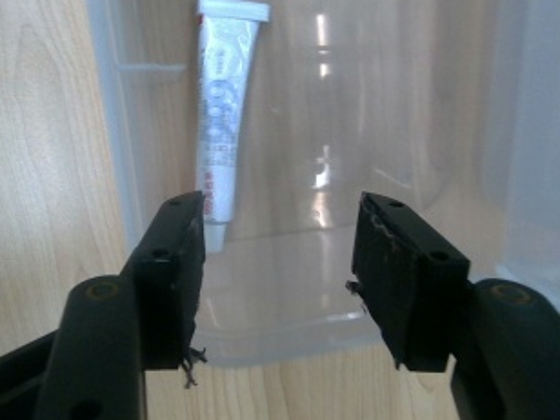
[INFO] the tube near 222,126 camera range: 204 millimetres.
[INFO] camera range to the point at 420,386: 304 millimetres.
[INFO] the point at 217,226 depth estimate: 222 millimetres.
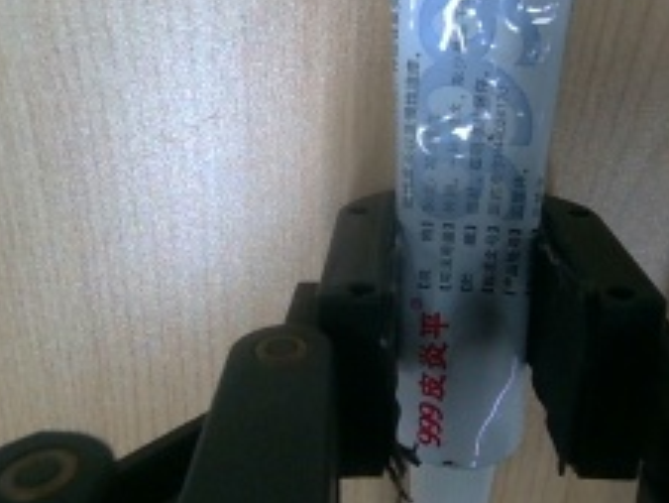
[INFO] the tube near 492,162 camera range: 73 millimetres.
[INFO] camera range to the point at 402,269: 82 millimetres.
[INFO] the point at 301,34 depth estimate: 94 millimetres.
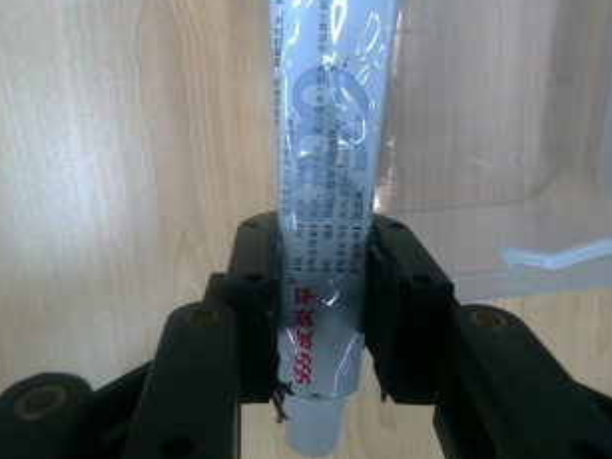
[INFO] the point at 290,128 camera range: 83 millimetres.
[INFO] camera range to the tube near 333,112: 83 millimetres.
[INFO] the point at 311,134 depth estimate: 84 millimetres.
